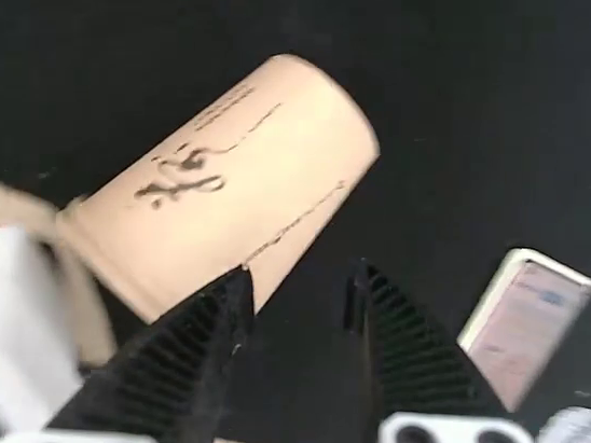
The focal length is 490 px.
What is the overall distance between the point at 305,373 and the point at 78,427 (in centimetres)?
18.6

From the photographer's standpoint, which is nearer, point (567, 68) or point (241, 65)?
point (241, 65)

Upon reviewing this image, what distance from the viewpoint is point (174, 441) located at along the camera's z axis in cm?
8.1

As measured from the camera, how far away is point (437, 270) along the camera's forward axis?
0.853 ft

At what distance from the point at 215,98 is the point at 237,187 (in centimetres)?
4.4

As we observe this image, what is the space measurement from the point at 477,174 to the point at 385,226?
5.4cm

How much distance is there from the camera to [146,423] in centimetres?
8.4

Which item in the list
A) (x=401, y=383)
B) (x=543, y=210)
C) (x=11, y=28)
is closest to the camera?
(x=401, y=383)

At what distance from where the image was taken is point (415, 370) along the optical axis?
0.10m

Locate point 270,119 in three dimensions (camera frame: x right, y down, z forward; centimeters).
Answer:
(-0.9, -3.7, 17.4)

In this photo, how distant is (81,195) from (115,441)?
0.13 meters

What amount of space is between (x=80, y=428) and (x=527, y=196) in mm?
246

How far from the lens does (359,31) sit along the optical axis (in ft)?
0.65

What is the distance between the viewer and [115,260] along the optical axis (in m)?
0.15

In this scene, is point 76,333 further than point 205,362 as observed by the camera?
Yes

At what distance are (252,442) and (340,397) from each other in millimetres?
52

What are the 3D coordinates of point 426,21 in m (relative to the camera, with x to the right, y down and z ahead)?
(0.055, -0.085, 0.207)

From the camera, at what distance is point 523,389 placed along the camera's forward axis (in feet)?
1.04

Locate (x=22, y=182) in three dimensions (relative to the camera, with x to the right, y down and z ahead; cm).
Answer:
(-9.8, -1.4, 17.6)

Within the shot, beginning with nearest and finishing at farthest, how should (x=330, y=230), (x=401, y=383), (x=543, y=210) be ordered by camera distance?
(x=401, y=383) < (x=330, y=230) < (x=543, y=210)

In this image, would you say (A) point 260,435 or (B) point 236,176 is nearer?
(B) point 236,176

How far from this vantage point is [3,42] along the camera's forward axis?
158 millimetres

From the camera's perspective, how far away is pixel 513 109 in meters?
0.24
